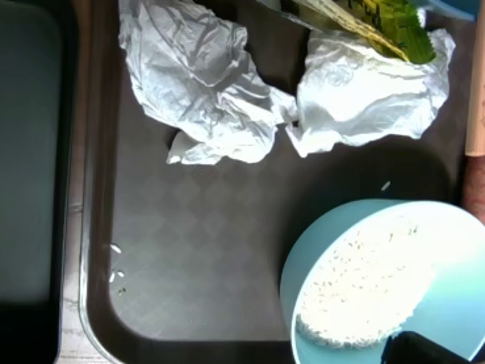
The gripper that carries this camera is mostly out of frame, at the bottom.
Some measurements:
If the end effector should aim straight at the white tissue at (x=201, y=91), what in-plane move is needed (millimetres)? right: 7, up: 34
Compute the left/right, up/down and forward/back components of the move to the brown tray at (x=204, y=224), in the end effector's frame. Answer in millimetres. right: 11, down: 41, forward: 135
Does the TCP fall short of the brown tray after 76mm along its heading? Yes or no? yes
